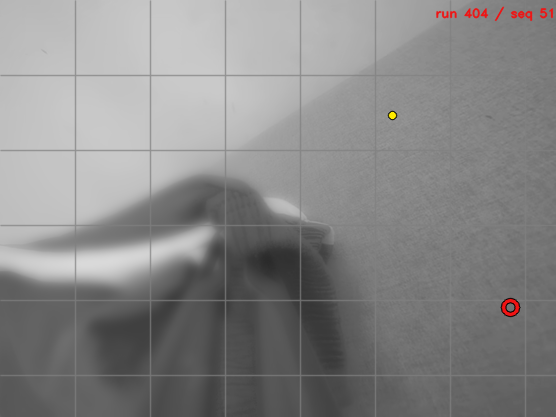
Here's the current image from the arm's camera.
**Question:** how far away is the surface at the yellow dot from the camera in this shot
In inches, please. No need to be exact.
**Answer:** Approx. 8 inches.

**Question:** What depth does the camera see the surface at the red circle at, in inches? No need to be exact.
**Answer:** Approx. 4 inches.

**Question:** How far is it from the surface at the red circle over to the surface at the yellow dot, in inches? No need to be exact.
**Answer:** Approx. 6 inches.

